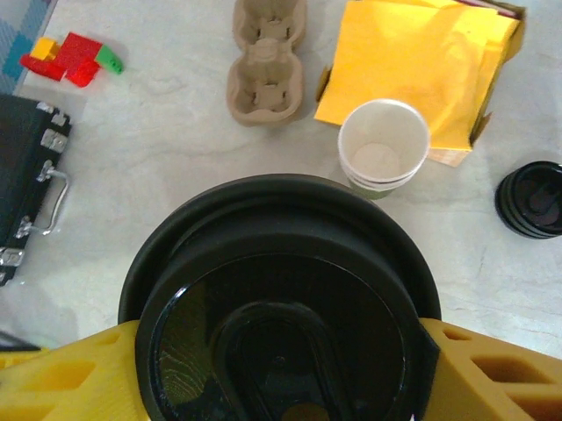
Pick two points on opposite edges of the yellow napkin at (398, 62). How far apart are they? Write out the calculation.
Actual size: about 20.4 cm
Edge pixels: (338, 48), (489, 84)
Size in pixels = sqrt((489 - 338)^2 + (84 - 48)^2) = 155 px
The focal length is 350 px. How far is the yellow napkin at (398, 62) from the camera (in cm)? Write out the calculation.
Depth = focal length * actual size / size in pixels = 350 * 20.4 / 155 = 46.1 cm
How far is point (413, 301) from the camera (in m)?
0.094
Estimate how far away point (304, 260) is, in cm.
7.6
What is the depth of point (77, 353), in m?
0.073
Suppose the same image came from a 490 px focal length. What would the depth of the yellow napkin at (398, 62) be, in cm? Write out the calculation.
Depth = focal length * actual size / size in pixels = 490 * 20.4 / 155 = 64.5 cm
